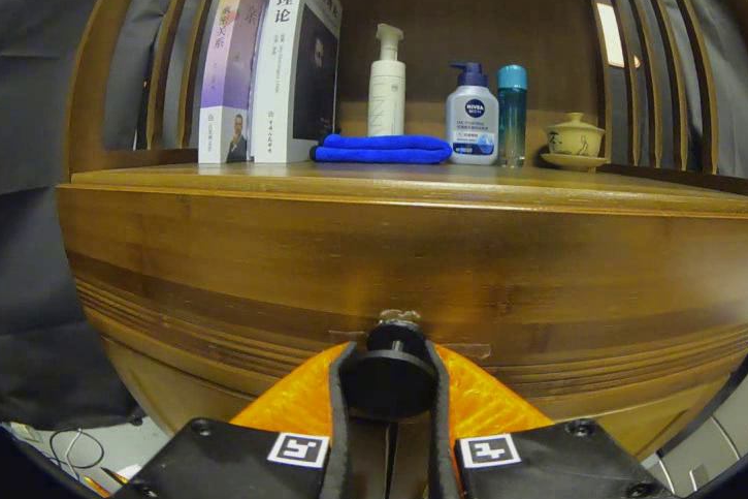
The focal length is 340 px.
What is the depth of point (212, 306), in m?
0.160
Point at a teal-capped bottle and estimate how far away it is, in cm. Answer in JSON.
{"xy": [513, 112], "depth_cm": 36.9}
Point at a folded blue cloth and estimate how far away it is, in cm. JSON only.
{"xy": [382, 149], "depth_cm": 32.9}
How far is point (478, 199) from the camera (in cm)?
13.2
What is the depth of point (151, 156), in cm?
26.5
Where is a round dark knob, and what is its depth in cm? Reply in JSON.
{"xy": [391, 382], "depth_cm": 10.9}
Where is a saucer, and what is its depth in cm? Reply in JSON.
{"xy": [575, 162], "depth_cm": 37.1}
